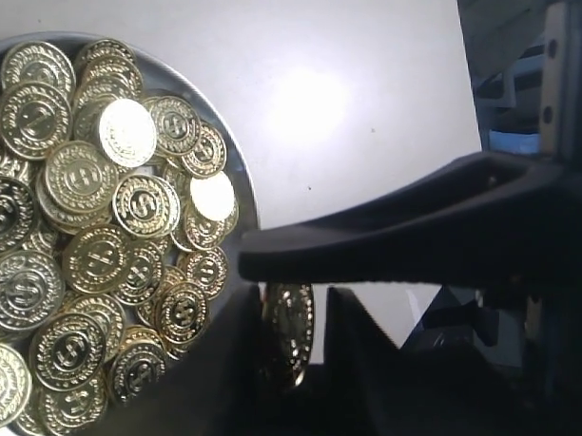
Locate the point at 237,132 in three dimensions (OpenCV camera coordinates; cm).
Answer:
(-3.7, -6.0, 32.3)

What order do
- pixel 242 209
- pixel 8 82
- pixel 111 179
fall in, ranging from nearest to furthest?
pixel 8 82 < pixel 111 179 < pixel 242 209

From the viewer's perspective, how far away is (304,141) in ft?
1.27

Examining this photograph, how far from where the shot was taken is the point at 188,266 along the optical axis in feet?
0.91

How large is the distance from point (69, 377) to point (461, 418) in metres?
0.20

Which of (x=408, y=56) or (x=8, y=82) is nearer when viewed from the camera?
(x=8, y=82)

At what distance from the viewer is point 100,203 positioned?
0.747 feet

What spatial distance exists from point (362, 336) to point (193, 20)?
0.26 m

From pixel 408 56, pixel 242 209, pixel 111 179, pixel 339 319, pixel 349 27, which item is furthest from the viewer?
pixel 408 56

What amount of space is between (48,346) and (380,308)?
0.33m

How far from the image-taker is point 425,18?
2.069 ft

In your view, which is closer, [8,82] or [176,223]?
[8,82]

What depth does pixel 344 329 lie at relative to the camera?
0.10 metres

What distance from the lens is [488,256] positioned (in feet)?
0.36

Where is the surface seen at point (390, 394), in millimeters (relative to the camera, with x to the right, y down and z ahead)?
(15, 27, 73)

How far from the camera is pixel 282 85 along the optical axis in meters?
0.37

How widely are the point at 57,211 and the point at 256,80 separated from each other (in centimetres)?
18.0

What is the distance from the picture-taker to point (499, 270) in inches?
4.33

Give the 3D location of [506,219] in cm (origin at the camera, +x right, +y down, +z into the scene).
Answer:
(4.9, 0.0, 10.8)

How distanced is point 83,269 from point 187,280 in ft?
0.21

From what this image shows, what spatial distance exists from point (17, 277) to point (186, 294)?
0.300ft

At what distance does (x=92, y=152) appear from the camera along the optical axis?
0.738 ft

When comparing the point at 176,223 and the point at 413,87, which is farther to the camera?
the point at 413,87
